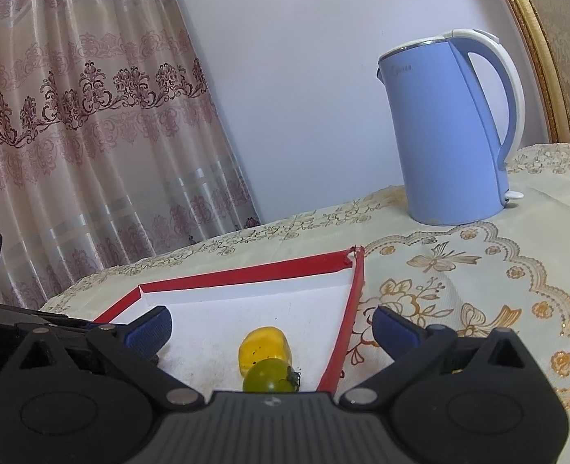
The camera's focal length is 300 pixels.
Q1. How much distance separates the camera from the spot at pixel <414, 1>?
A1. 676 mm

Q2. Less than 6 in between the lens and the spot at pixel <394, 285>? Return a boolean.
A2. false

